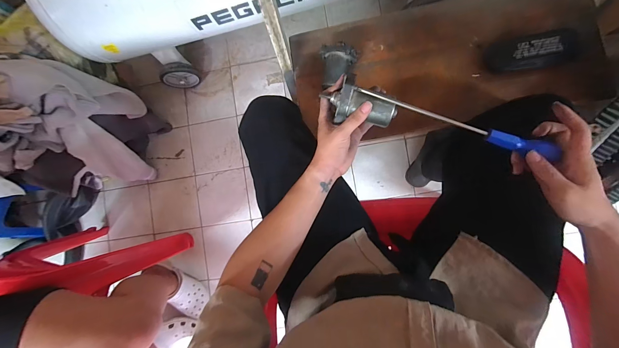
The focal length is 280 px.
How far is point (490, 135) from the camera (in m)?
0.39
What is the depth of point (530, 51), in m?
0.53
